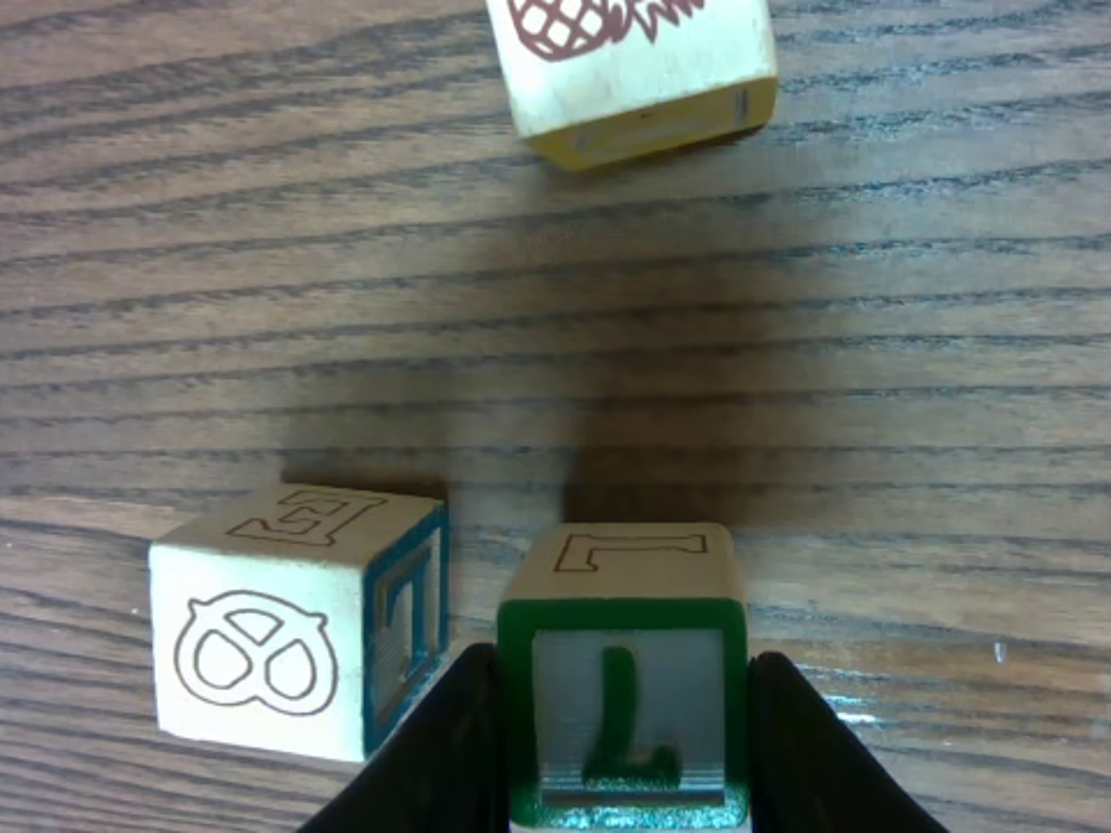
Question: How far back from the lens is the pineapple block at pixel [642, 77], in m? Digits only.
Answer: 0.081

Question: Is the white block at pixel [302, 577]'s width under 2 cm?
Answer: Nope.

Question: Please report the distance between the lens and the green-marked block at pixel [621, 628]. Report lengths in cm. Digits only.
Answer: 8.4

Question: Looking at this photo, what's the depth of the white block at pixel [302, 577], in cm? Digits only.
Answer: 9.7

